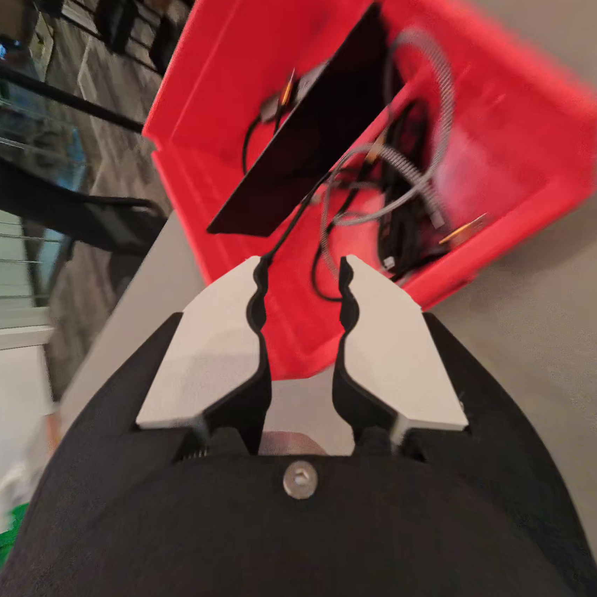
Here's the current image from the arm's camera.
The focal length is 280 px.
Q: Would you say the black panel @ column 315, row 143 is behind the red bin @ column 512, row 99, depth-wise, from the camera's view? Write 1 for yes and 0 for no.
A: 1
